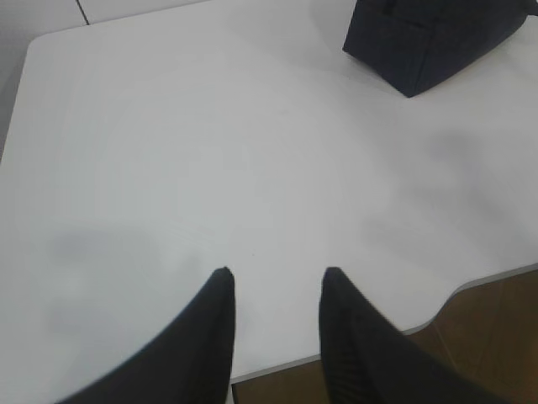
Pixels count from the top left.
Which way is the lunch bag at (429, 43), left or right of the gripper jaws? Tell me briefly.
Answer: My answer: right.
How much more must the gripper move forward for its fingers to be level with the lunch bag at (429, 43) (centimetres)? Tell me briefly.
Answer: 32.7 centimeters in the pointing direction.
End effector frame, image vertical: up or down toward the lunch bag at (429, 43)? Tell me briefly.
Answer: Needs to go up.
